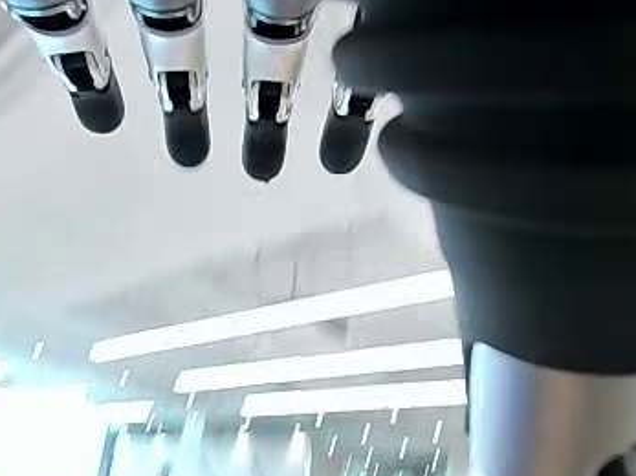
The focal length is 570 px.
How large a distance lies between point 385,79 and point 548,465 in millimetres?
51

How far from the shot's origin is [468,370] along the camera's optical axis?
0.275 ft

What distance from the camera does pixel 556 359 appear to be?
6.7 centimetres

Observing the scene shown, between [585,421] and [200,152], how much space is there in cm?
15.2

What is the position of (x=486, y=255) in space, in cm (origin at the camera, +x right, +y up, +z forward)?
(1.8, -0.2, 6.6)

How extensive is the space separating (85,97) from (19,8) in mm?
49

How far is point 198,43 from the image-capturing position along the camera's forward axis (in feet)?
0.514

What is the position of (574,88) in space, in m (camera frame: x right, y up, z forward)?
(0.020, 0.012, 0.053)

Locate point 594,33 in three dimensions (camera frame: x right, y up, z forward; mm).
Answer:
(21, 15, 50)

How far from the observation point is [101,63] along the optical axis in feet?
0.498

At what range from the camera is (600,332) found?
0.212ft

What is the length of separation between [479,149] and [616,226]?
0.014 metres

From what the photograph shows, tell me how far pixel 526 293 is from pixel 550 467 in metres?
0.025

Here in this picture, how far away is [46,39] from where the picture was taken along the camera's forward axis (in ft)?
0.429

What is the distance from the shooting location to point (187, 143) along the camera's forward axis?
19.0 cm

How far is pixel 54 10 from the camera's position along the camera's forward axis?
0.115m

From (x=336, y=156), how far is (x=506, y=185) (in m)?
0.131

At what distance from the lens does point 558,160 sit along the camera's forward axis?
56 millimetres
